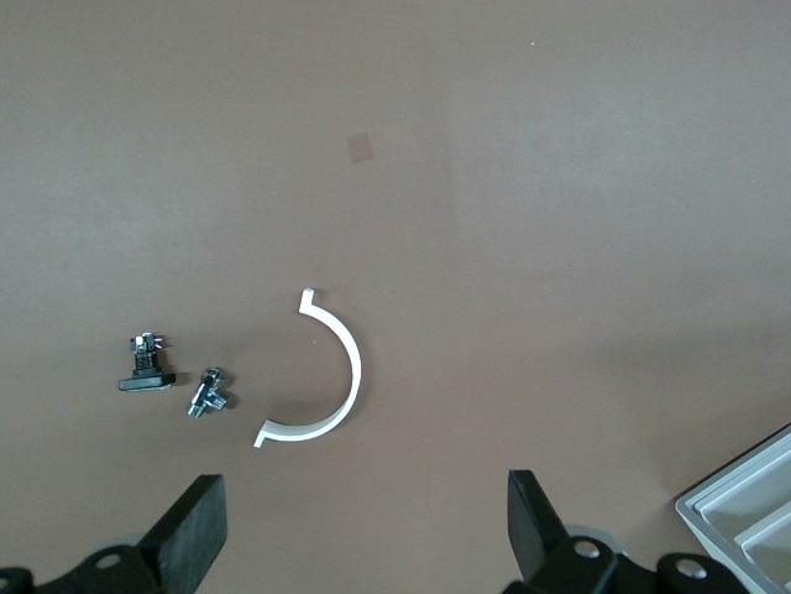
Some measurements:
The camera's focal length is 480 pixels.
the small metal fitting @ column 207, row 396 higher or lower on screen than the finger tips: Higher
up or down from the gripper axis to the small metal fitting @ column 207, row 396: Down
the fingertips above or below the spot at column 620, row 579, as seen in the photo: Above
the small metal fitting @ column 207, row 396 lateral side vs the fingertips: Left
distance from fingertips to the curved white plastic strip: 42 centimetres
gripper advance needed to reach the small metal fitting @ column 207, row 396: 38 centimetres
